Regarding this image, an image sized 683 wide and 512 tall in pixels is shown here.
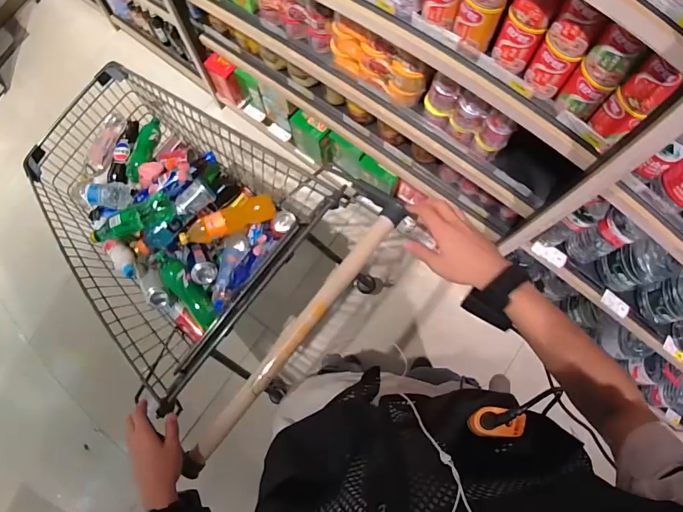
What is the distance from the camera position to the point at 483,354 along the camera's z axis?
4.654 ft

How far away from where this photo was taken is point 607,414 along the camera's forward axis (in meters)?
0.377

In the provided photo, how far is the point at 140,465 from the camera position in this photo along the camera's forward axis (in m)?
0.459

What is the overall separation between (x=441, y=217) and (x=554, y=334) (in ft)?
0.669

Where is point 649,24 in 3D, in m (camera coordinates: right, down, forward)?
(0.327, -0.240, 0.334)

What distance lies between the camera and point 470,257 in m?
0.505

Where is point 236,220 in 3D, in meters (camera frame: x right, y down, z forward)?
(-0.251, -0.080, 1.033)

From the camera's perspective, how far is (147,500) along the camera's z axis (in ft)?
1.420

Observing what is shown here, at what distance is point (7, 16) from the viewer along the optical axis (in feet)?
5.409

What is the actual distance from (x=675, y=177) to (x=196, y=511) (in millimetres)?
834

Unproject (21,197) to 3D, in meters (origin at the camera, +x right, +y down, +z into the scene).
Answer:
(-1.333, -0.193, 1.457)

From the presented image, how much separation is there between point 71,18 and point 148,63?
1.935ft

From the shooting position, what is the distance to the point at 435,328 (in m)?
1.467

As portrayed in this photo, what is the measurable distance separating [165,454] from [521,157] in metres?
0.844

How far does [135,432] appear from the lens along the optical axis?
1.647ft

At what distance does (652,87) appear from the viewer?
43.6 cm
